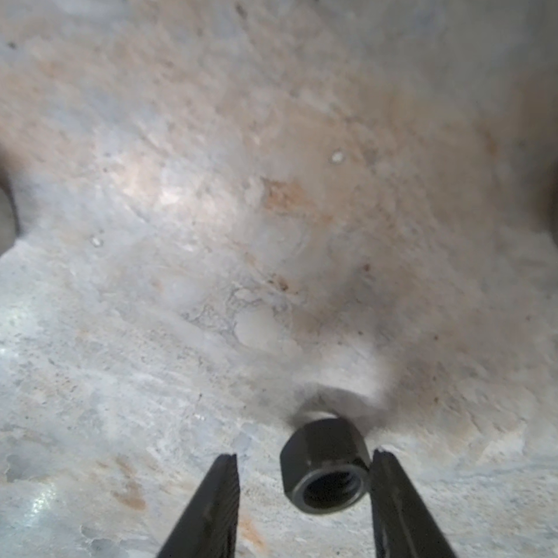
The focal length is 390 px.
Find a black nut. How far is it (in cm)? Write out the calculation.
Location: (324, 457)
Opposite edges: (316, 420), (334, 511)
Span in pixels = √((334 − 316)² + (511 − 420)²) = 93 px
Actual span ≈ 2.3 cm
Depth = focal length × actual span / span in pixels = 390 × 2.3 / 93 = 9.6 cm
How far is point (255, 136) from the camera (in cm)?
6.8
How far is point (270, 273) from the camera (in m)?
0.08
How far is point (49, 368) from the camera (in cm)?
10.5
